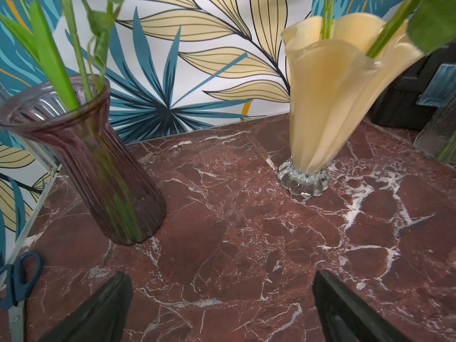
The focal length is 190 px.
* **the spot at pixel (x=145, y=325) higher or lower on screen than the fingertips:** Lower.
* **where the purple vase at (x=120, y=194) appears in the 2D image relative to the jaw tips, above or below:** Above.
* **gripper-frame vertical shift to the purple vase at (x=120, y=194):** 0.05 meters down.
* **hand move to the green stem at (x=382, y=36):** 0.15 meters to the right, 0.11 meters up, 0.14 meters forward.
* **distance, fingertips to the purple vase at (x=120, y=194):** 0.20 meters.
